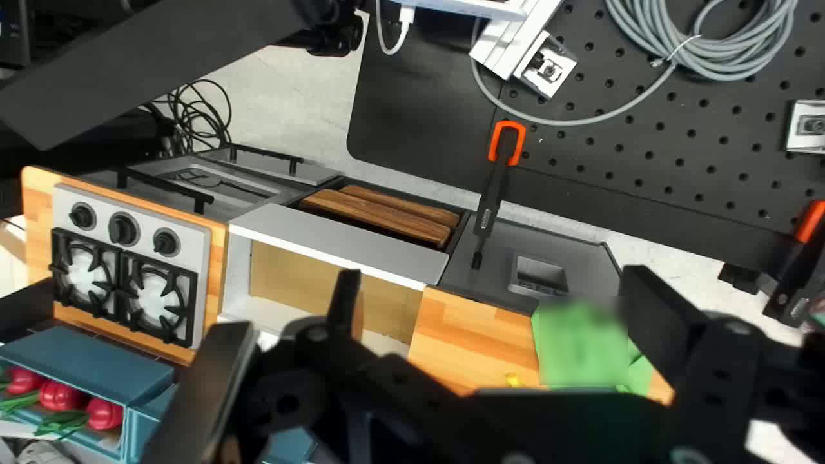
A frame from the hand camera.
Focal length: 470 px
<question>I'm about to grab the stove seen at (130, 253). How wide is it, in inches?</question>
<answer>10.9 in</answer>
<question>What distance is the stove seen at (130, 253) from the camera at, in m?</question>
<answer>0.755 m</answer>
